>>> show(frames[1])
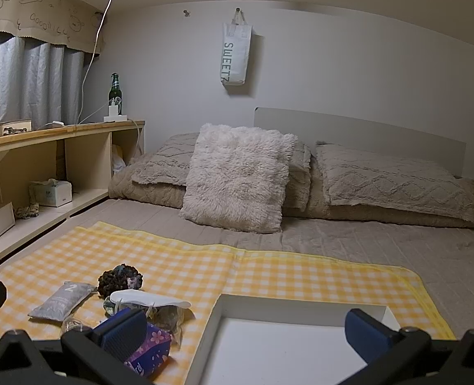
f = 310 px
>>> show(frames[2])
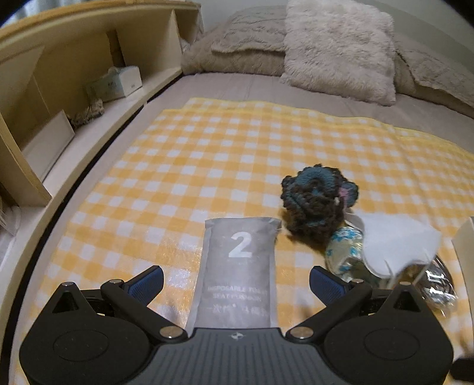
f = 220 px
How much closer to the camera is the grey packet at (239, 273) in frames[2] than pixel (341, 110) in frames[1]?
48.3 in
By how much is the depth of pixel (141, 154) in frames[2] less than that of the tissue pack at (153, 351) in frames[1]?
2.2 in
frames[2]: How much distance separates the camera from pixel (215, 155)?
about 12.8 in
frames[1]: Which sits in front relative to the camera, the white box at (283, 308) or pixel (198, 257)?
the white box at (283, 308)
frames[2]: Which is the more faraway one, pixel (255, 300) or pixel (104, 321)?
pixel (255, 300)
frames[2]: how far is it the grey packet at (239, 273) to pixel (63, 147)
about 17.5 in
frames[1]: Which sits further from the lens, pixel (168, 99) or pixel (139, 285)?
pixel (168, 99)
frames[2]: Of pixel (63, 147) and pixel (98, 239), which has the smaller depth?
pixel (98, 239)
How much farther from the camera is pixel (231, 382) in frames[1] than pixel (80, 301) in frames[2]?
12.1 in
